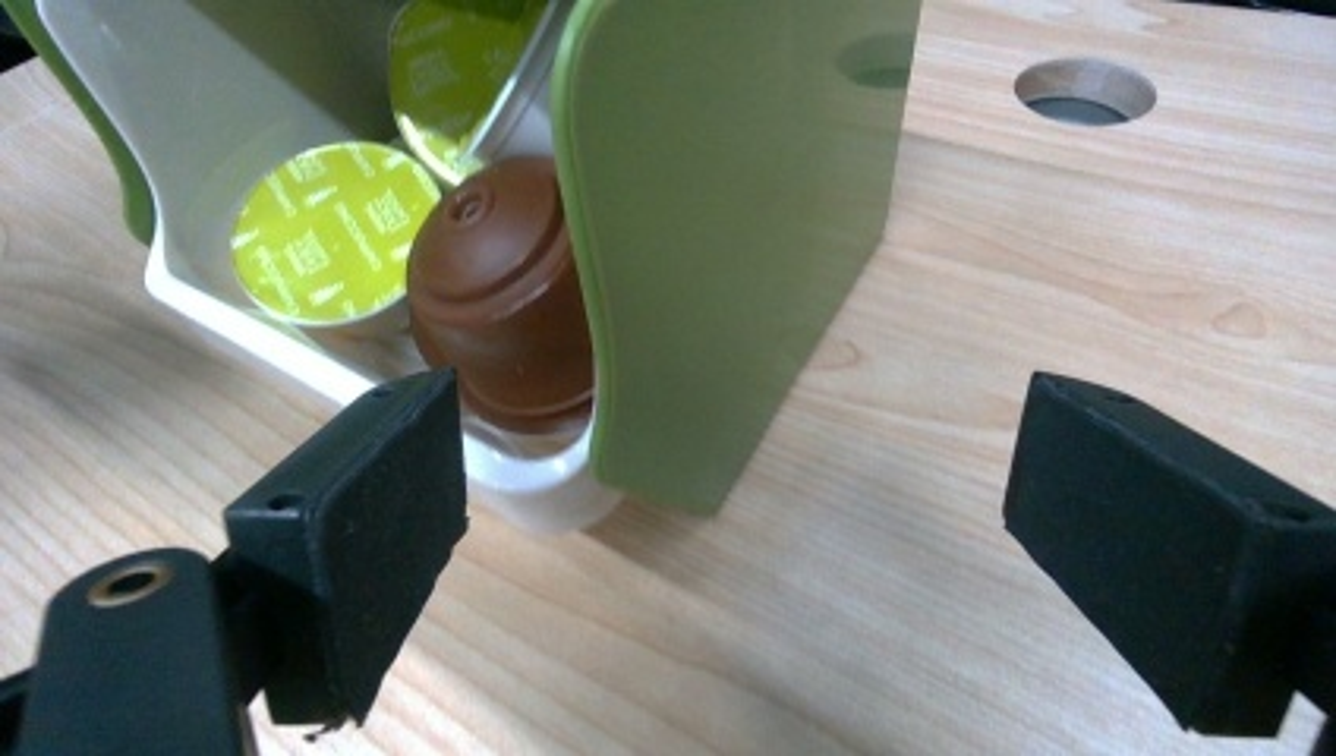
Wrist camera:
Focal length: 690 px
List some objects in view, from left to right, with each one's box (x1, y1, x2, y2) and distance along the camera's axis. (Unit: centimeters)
- green white capsule dispenser: [0, 0, 920, 532], 11.0 cm
- brown coffee capsule: [406, 158, 592, 435], 11.9 cm

